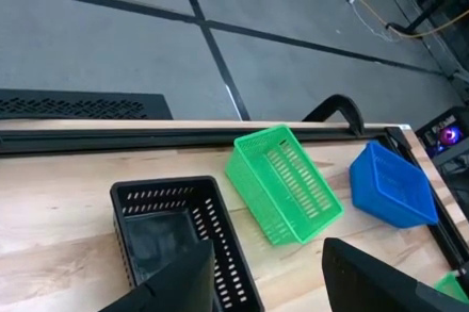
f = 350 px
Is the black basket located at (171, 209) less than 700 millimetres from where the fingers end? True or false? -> true
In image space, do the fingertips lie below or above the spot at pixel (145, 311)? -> above
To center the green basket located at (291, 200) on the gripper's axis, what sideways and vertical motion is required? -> right 69 millimetres; down 127 millimetres
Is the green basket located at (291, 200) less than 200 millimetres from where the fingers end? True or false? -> false
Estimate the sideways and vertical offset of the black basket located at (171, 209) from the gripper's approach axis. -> left 85 millimetres; down 92 millimetres
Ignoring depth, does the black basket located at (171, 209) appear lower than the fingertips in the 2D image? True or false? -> false
